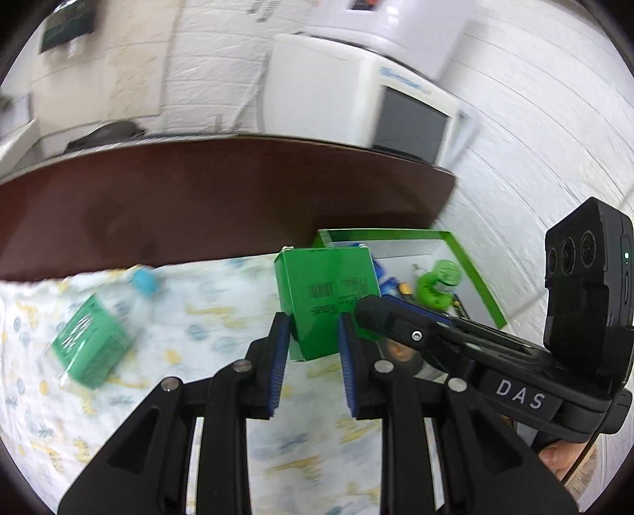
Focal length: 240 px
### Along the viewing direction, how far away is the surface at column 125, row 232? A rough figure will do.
18 centimeters

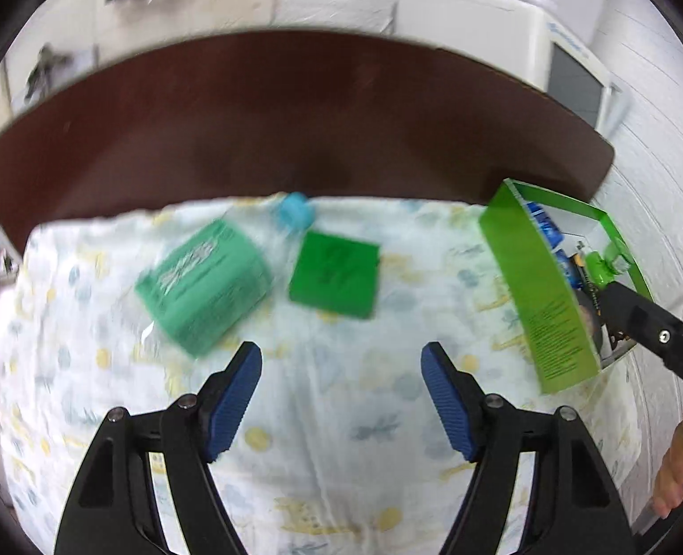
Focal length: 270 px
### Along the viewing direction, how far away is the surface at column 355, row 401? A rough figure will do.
16 centimeters

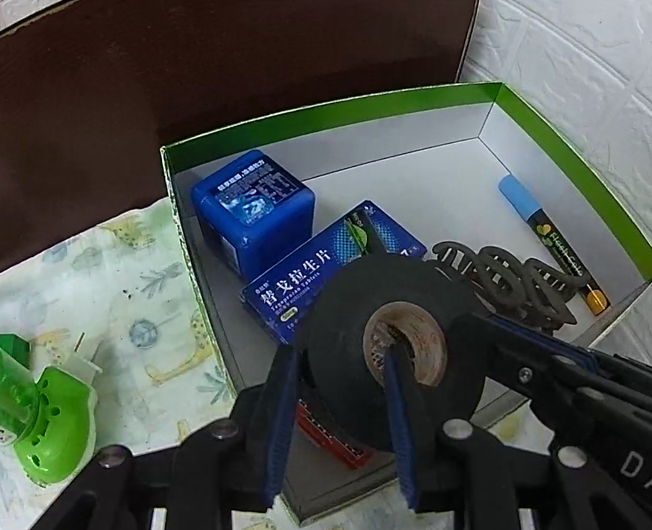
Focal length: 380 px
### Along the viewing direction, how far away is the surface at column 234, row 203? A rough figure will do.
20 centimeters

